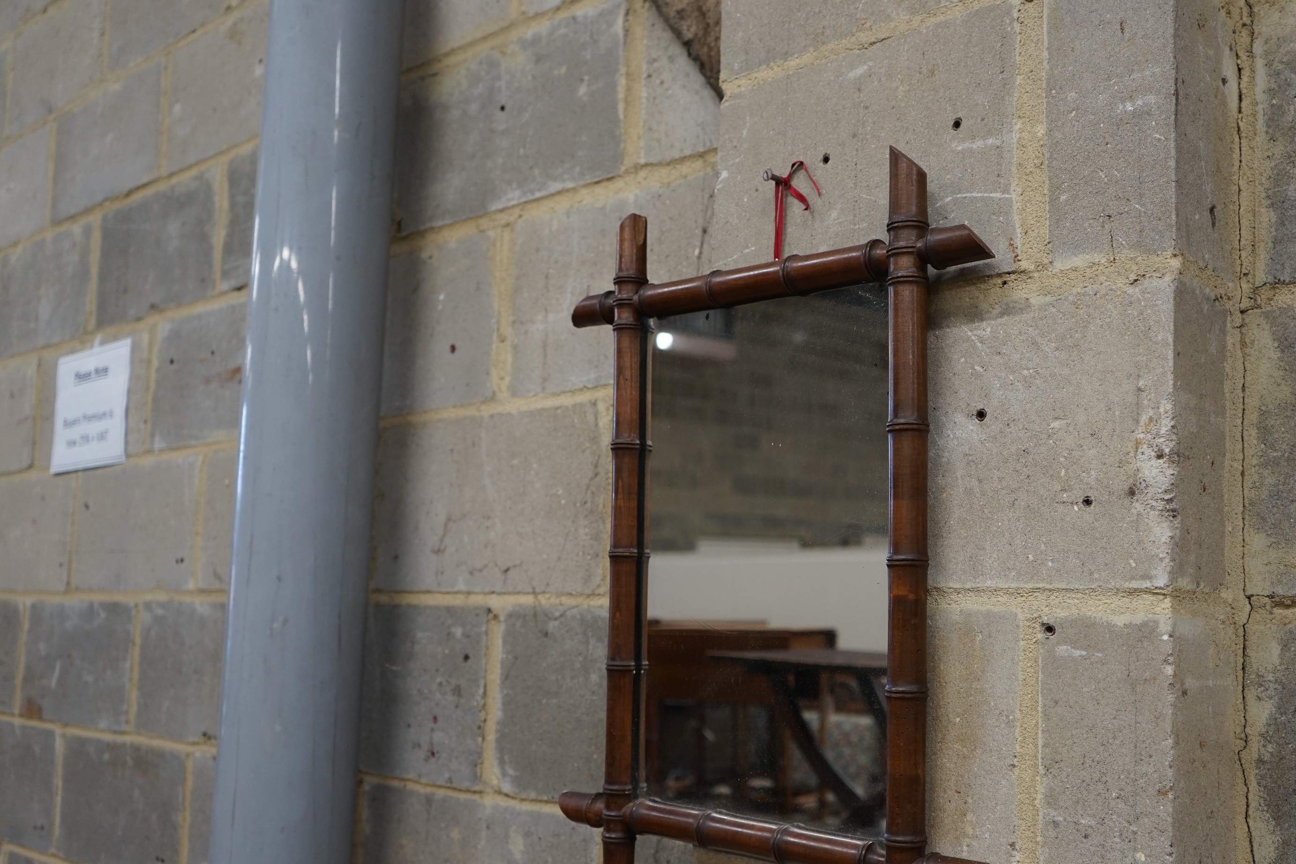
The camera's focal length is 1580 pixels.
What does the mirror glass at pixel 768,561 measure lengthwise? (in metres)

The maximum extent of the mirror glass at pixel 768,561 is roughly 0.352 m.

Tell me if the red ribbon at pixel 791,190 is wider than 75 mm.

nope

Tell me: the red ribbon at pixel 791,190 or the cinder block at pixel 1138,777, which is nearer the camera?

Weighing the red ribbon at pixel 791,190 against the cinder block at pixel 1138,777 for camera distance, the nearer is the cinder block.

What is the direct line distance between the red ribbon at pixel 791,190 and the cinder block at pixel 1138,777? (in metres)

The segment joining the red ribbon at pixel 791,190 and the cinder block at pixel 1138,777 has a length of 0.459 m.

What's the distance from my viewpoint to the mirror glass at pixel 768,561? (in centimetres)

The distance between the lens and the mirror glass at pixel 768,561 is 108.5 cm.

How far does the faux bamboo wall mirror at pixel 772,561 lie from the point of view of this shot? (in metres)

The faux bamboo wall mirror at pixel 772,561 sits 1.082 m from the camera.

